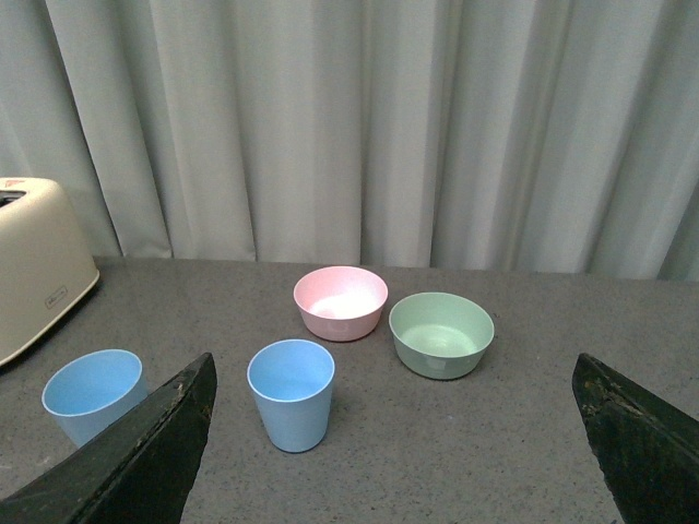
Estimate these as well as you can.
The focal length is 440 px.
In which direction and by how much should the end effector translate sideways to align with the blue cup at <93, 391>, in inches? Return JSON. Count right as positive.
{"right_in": -9.6}
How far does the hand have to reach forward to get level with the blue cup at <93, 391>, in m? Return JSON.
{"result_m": 0.207}
